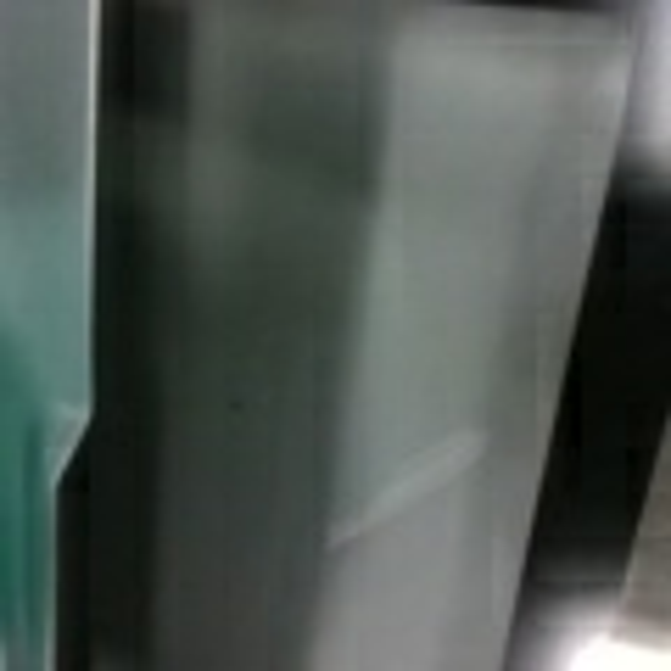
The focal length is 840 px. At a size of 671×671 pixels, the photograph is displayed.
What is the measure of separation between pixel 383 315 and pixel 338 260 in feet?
0.055

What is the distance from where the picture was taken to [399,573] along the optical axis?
0.721 feet

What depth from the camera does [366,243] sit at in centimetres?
19.6

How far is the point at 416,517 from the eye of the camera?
21.3 centimetres

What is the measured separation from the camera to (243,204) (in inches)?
8.04

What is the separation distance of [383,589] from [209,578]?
0.053 metres

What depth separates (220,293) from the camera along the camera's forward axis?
0.703 feet

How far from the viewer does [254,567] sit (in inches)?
9.36

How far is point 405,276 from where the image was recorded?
0.639 ft

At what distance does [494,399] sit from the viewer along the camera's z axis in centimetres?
19.6

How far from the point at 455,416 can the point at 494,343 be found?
0.021 meters

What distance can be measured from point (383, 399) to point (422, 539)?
3.8cm

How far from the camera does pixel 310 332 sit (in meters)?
0.208

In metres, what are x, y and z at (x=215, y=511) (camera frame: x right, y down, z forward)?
(-0.041, 0.042, 0.237)

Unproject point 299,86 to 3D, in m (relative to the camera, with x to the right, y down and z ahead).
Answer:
(-0.014, -0.062, 0.190)

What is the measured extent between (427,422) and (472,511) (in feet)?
0.081

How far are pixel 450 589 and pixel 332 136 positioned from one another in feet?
0.377

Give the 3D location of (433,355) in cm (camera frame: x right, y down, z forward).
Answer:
(1.7, -0.2, 19.8)
